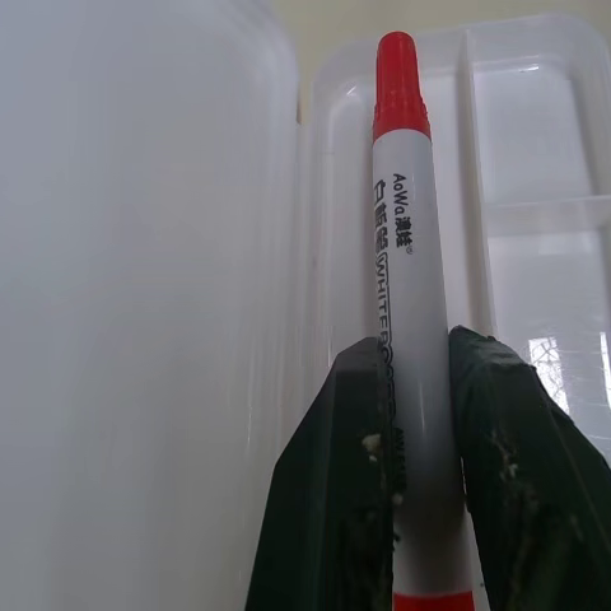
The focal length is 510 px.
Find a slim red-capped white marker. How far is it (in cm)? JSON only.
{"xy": [432, 565], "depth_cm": 8.0}
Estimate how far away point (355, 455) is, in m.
0.064
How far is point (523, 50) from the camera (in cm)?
17.3
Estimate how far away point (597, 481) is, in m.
0.061
